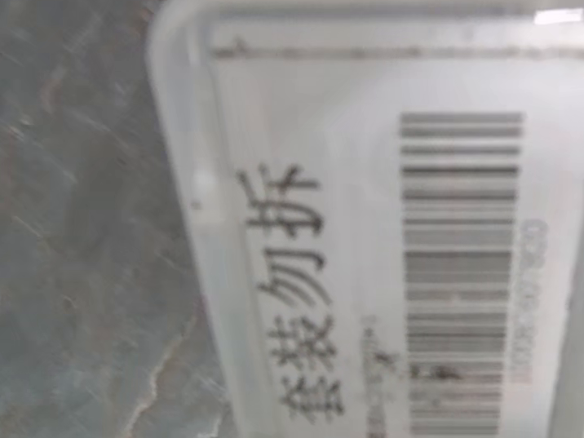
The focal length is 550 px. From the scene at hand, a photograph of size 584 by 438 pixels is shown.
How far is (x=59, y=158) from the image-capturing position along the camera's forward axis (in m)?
0.180

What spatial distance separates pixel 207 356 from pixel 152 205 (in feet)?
0.143

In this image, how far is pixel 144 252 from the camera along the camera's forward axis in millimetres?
174

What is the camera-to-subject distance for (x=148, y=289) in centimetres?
17.5

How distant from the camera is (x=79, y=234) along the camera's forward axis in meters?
0.182

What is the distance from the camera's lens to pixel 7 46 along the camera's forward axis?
0.181 m

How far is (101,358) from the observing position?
18.7 cm

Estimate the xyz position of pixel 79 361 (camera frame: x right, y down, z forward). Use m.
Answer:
(-0.063, 0.041, 0.191)

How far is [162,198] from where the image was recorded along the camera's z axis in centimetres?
16.8

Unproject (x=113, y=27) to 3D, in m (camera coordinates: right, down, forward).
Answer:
(-0.047, -0.050, 0.165)

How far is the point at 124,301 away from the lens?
18.0 cm

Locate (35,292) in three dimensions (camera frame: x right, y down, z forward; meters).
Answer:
(-0.076, 0.021, 0.193)

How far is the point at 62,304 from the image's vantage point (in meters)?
0.189
